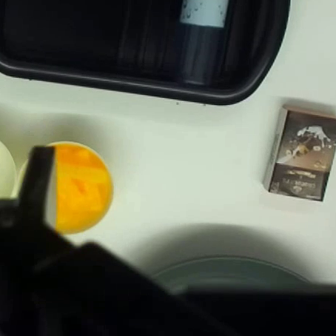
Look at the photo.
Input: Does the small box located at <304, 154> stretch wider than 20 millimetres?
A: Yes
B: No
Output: A: Yes
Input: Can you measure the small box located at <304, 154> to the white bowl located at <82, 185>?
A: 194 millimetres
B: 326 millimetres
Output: A: 194 millimetres
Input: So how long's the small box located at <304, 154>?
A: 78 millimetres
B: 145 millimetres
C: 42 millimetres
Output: A: 78 millimetres
